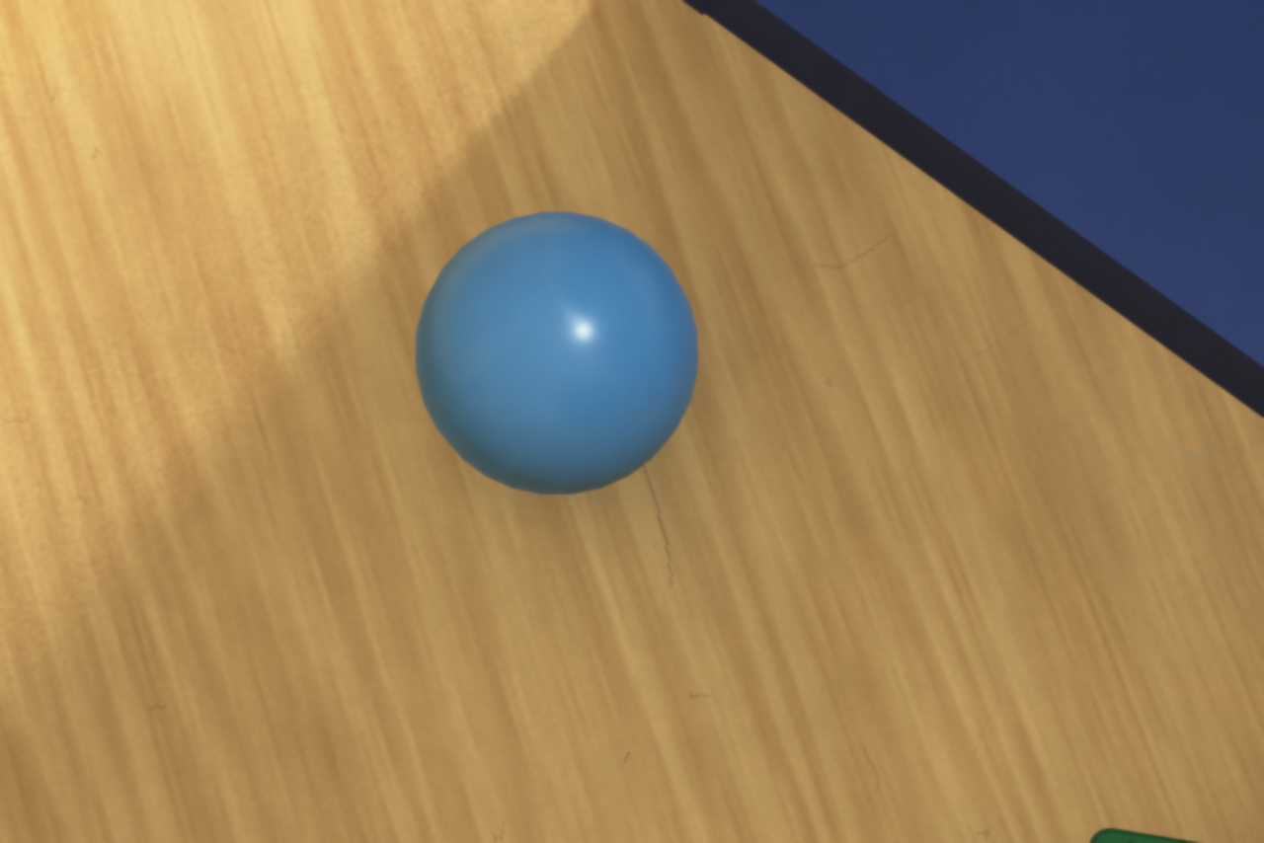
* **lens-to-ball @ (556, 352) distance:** 0.575 m
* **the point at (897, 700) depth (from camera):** 0.597 m
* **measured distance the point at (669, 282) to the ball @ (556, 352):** 0.023 m
